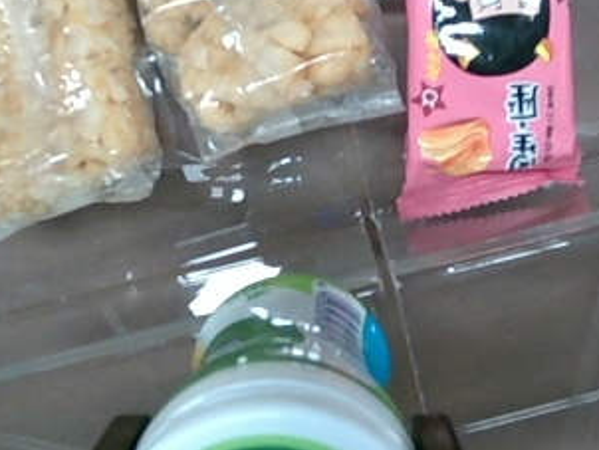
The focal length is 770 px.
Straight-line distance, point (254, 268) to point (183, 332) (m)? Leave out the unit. 0.037
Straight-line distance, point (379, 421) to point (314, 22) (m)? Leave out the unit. 0.134
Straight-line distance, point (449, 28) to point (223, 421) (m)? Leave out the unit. 0.136
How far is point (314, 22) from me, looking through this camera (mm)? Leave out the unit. 225
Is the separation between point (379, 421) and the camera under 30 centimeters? Yes
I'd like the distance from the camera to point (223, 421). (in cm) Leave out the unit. 12.3
